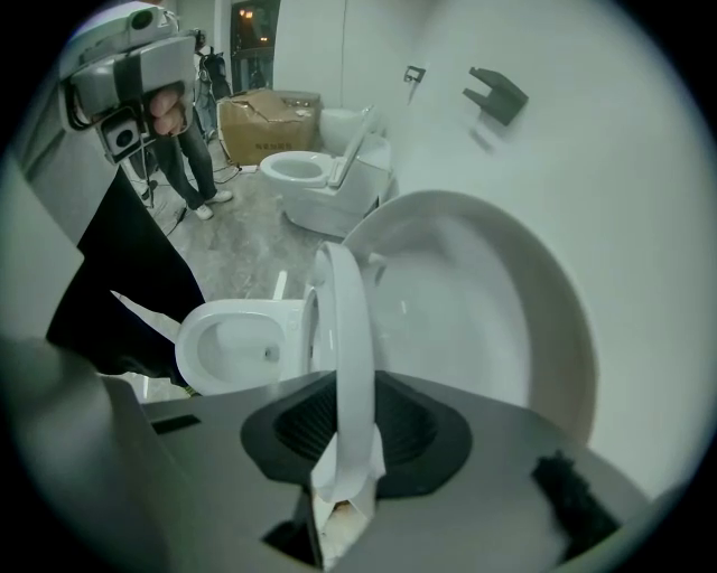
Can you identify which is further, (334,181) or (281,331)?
(334,181)

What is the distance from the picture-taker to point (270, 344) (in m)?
0.652

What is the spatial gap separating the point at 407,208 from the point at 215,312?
26.55 inches

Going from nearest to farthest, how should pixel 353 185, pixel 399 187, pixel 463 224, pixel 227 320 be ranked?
pixel 463 224 → pixel 227 320 → pixel 353 185 → pixel 399 187

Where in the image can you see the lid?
[354, 358]

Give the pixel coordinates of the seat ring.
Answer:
(346, 336)

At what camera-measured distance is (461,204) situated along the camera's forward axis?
89mm

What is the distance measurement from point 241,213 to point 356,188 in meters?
0.915

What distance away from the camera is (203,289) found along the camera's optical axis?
814 mm

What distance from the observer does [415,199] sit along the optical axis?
0.404 feet

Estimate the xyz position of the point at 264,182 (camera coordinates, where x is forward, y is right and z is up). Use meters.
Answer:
(1.197, -0.813, 0.884)

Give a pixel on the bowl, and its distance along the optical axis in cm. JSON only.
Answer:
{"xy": [231, 347], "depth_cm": 57.5}

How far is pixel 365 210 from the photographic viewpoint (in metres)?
0.910

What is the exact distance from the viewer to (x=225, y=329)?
55.3cm

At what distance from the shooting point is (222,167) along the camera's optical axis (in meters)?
1.171

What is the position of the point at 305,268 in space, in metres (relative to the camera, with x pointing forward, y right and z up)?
(1.026, -0.344, 0.114)

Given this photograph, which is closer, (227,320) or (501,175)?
(501,175)

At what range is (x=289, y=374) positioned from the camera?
434 millimetres

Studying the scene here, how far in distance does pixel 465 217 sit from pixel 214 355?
2.767 ft

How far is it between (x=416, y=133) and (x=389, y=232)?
1000mm
